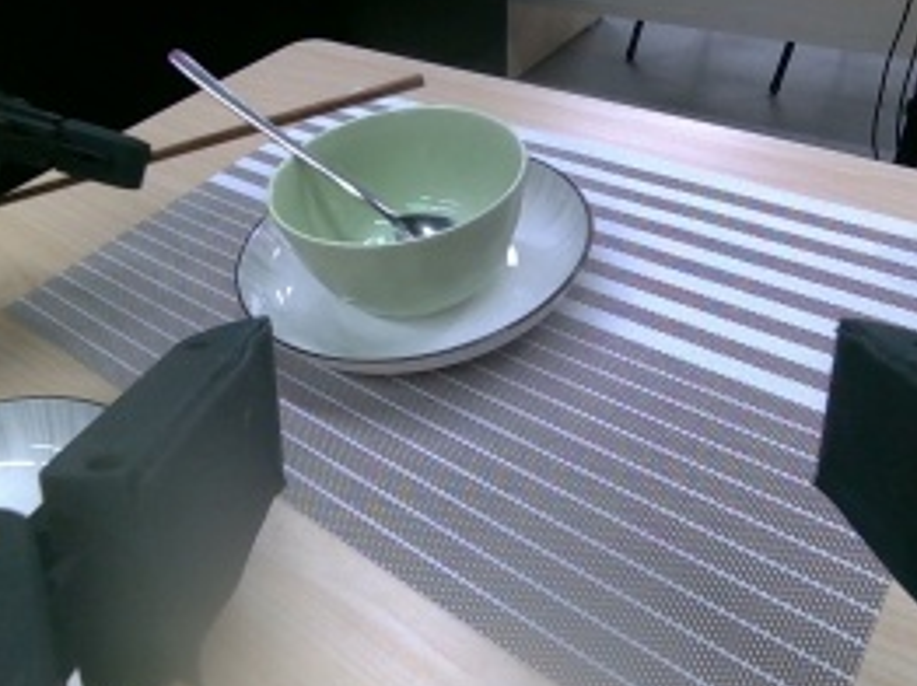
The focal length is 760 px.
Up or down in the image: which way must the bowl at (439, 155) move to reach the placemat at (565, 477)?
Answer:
down
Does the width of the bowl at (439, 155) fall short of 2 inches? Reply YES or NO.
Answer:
NO
